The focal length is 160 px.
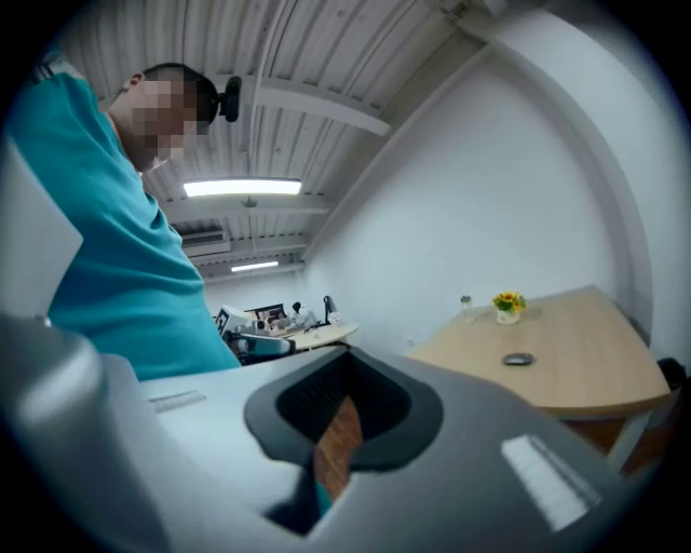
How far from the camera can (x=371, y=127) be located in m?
1.377

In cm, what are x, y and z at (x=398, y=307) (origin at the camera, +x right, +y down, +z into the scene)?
(63.1, 45.5, 190.0)

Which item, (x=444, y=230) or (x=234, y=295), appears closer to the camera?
(x=444, y=230)

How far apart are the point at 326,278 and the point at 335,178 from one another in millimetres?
2040

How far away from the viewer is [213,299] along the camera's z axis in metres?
3.818

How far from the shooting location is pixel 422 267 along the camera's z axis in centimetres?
155.4

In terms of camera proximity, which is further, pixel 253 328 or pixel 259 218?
pixel 259 218

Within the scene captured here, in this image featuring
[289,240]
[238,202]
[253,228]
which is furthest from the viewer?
[289,240]

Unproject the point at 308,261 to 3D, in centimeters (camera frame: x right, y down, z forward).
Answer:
(-109.2, -22.8, 446.2)

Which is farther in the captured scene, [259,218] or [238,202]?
[259,218]

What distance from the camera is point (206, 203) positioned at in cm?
172.3

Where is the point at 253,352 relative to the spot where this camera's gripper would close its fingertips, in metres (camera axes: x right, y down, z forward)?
(-0.144, 0.080, 0.117)

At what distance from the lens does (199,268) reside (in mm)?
3654

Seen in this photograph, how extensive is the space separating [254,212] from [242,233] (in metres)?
1.524

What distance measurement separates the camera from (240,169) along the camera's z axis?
1.681 meters

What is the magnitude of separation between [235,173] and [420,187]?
226.8cm

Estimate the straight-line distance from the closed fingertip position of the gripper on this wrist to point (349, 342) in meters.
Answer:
3.330

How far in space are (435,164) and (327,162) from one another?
4.933 feet

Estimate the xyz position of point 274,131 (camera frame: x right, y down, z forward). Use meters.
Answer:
(-0.794, -1.523, 1.367)

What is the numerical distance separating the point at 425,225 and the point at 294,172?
75.93 inches

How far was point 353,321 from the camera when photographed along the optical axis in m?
2.872

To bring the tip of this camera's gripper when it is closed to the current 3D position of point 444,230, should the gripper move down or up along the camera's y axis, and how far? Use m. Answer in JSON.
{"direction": "up", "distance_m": 0.403}

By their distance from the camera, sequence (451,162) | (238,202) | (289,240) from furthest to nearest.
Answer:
1. (289,240)
2. (238,202)
3. (451,162)

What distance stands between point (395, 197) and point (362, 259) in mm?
1028

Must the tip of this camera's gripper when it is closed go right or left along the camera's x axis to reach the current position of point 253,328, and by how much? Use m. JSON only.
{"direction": "left", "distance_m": 0.180}

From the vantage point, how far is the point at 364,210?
7.208ft

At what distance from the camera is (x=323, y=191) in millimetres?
2704
